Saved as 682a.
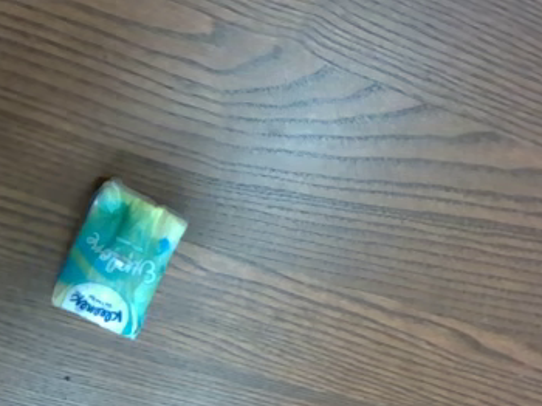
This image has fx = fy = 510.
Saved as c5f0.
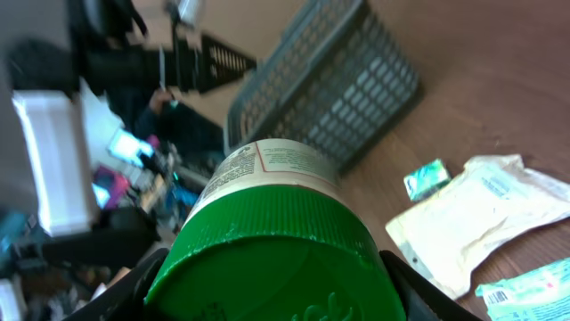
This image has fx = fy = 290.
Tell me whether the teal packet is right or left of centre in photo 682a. left
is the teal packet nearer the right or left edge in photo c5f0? right
